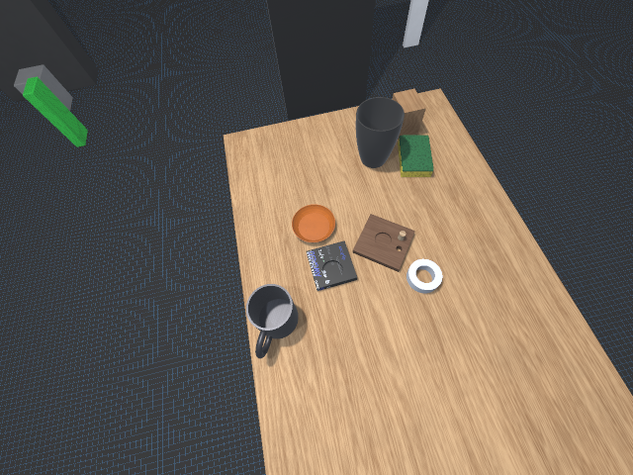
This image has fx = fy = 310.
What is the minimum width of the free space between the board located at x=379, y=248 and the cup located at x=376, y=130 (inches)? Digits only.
4.5
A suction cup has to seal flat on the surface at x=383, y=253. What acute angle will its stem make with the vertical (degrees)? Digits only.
0
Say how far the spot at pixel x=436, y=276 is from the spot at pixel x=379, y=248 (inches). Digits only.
4.3
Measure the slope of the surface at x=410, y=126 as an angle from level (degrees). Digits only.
90
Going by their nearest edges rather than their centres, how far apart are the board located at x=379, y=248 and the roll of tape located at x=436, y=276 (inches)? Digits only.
0.6
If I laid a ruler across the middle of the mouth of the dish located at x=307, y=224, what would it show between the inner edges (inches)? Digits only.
3.2
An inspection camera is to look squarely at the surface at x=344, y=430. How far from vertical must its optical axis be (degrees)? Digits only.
0
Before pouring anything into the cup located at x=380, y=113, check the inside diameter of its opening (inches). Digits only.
3.3
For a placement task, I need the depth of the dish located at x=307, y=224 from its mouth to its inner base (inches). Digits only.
0.5
